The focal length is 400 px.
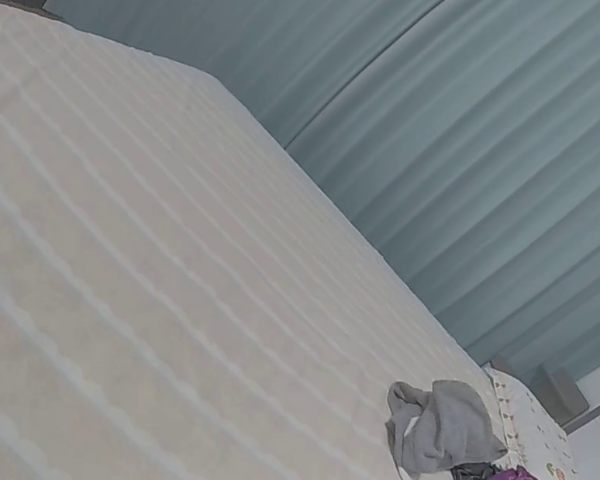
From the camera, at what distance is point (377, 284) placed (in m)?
1.105

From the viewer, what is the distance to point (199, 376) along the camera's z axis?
0.395 meters

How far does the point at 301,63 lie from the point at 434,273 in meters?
1.044

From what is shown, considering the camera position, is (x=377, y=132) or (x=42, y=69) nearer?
(x=42, y=69)

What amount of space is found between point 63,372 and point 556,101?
176.7cm

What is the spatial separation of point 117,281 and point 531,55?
167.2 cm

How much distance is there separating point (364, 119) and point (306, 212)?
744mm

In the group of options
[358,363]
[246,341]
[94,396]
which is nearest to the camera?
[94,396]

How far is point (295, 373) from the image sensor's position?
1.686ft

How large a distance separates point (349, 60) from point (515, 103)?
0.677 metres

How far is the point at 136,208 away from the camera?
1.758 ft

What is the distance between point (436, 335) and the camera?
3.915ft

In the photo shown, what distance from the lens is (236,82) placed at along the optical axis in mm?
1794

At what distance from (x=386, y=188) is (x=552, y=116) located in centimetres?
73.8

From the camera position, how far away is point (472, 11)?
1.462 meters

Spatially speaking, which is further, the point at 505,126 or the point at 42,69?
the point at 505,126

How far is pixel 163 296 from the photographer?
17.59 inches

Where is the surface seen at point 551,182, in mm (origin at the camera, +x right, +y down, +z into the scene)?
(999, -282, 1469)

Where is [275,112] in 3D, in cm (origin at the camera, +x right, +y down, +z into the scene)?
(-11.0, -54.5, 176.3)

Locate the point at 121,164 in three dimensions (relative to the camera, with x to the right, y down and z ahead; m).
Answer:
(-0.260, -0.118, 0.590)

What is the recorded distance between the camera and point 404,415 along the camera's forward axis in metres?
0.577

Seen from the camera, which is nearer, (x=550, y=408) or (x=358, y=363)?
(x=358, y=363)

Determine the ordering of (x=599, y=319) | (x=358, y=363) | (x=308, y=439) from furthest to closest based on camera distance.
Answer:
(x=599, y=319), (x=358, y=363), (x=308, y=439)
